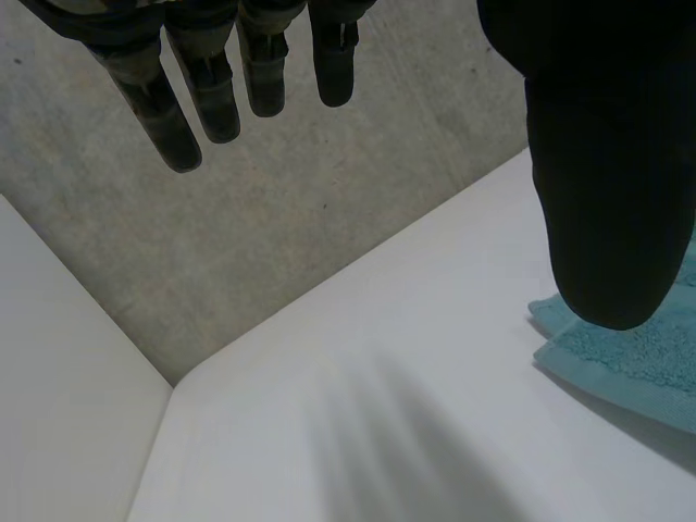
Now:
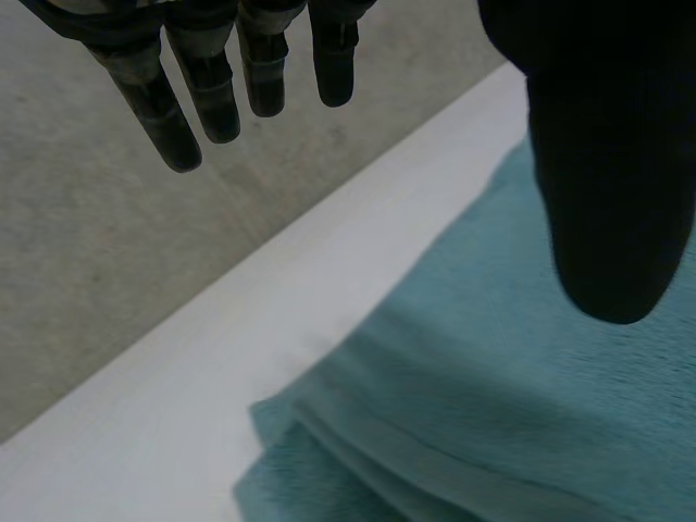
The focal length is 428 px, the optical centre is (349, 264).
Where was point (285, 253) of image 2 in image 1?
[496, 196]
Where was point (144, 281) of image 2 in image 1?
[361, 211]
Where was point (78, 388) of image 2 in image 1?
[304, 296]
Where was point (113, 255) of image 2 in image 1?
[340, 186]
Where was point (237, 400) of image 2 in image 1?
[479, 312]
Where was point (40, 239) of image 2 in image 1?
[289, 168]
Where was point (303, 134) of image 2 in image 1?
[516, 80]
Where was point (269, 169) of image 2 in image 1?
[479, 115]
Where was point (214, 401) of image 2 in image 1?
[455, 311]
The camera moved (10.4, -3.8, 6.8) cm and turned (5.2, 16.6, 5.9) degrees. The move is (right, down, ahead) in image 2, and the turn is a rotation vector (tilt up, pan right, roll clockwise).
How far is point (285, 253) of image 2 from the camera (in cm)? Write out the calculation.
Match in image 1: (496, 196)
Lens distortion: small
Corrected for the turn = (496, 196) rotated by (-5.2, -16.6, -5.9) degrees = (361, 230)
Shift in x = 361 - 285 = 76 px
Pixels from centre = 361 - 349 = 12 px
Depth = (focal length · move right - pixels from centre · move ahead) / shift = (428 · 10.4 - 12 · 6.8) / 76 = (4451.2 - 81.6) / 76 = 4369.6 / 76 = 57.5 cm
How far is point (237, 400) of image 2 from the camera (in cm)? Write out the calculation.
Match in image 1: (479, 312)
Lens distortion: small
Corrected for the turn = (479, 312) rotated by (-5.2, -16.6, -5.9) degrees = (358, 342)
Shift in x = 358 - 237 = 121 px
Pixels from centre = 358 - 349 = 9 px
Depth = (focal length · move right - pixels from centre · move ahead) / shift = (428 · 10.4 - 9 · 6.8) / 121 = (4451.2 - 61.2) / 121 = 4390 / 121 = 36.3 cm
